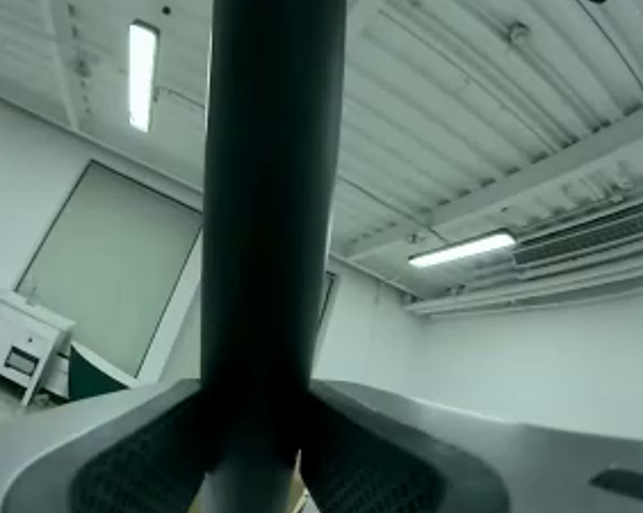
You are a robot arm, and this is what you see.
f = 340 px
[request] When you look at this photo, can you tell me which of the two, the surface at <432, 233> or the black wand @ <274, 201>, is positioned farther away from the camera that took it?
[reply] The surface at <432, 233>.
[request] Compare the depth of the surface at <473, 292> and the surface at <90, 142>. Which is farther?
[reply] The surface at <473, 292>.
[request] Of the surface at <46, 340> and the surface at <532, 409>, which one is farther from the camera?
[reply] The surface at <532, 409>.
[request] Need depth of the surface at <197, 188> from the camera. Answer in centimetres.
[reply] 371 cm.
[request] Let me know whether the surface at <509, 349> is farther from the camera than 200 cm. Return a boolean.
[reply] True
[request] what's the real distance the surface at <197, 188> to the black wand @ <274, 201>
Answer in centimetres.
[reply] 397 cm.
